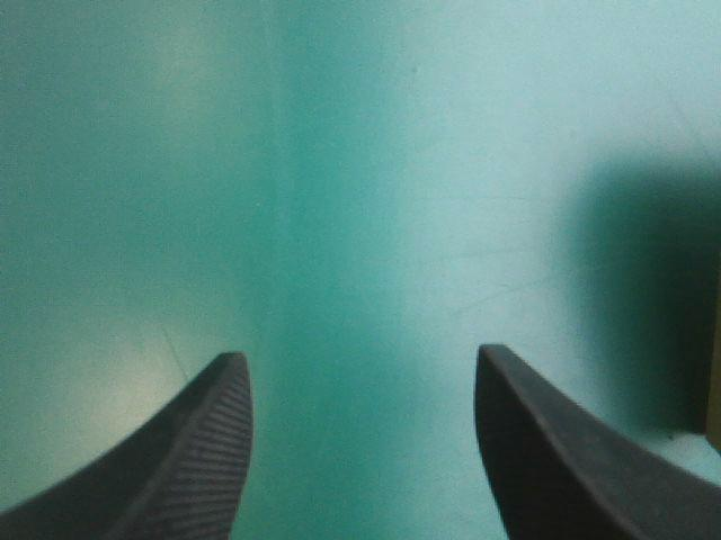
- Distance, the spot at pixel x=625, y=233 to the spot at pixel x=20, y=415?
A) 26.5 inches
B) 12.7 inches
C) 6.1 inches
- B
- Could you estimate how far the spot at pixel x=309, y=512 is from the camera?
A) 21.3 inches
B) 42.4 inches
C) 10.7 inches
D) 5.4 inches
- C
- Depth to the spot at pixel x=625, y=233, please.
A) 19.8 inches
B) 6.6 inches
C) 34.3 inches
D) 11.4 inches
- D
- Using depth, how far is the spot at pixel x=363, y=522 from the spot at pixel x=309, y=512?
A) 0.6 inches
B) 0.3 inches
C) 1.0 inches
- C
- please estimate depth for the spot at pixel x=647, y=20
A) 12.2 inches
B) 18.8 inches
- A
